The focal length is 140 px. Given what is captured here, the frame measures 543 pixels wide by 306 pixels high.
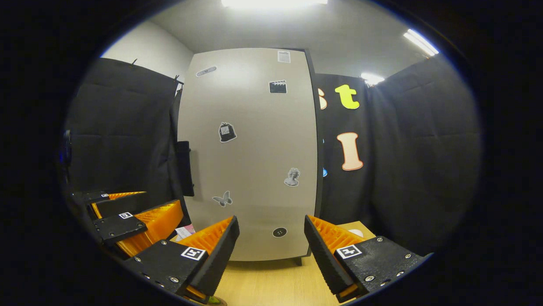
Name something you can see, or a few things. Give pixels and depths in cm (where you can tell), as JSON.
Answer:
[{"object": "handle", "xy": [185, 168]}, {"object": "light wooden tabletop", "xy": [269, 283]}, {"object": "door", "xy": [252, 152], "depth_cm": 23.7}]

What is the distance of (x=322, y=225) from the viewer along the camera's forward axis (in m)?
0.113

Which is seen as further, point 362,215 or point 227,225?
point 362,215

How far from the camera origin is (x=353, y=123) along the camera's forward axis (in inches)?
36.57

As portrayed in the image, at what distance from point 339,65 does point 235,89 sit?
153.6cm

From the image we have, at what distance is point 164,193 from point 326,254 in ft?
3.149

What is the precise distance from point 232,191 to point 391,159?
1.038 meters

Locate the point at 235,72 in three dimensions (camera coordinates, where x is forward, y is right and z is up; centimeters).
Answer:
(22.6, -6.9, 17.7)

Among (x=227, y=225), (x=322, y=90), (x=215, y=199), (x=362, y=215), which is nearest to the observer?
(x=227, y=225)

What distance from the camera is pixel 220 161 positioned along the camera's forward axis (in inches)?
8.92

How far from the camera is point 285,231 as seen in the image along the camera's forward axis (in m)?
0.250

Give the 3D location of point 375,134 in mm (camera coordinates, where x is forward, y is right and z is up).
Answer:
(862, 809, 168)

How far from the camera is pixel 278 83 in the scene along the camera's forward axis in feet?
0.793

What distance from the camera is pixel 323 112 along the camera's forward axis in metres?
0.976

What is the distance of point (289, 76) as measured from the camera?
0.804 ft

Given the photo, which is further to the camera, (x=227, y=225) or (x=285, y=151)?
(x=285, y=151)

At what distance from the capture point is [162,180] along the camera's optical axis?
0.682m

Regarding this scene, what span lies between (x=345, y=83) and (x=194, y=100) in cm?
128.8
